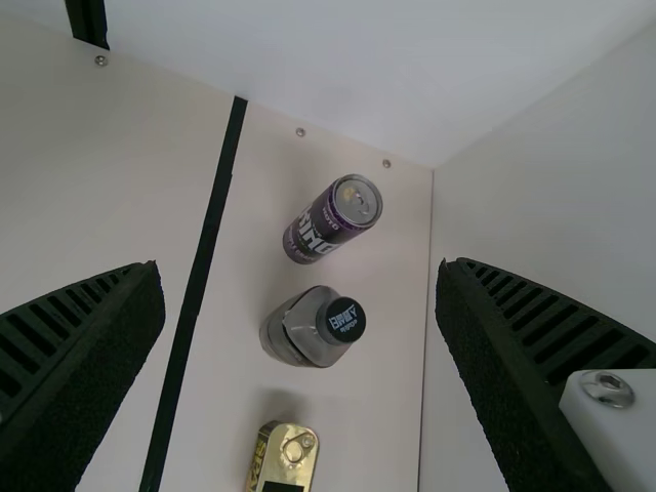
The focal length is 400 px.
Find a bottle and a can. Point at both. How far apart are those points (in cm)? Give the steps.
Bottle: pixel (315, 327), depth ≈ 34.8 cm
Can: pixel (346, 209), depth ≈ 38.2 cm
Difference in the image plane ≈ 10.9 cm
Depth difference = 38.2 - 34.8 = 3.4 cm
Total distance = √(difference in the image plane² + depth difference²) = √(10.9² + 3.4²) = 11.4 cm
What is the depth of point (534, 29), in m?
0.40
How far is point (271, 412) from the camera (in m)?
0.45
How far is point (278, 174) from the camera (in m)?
0.53
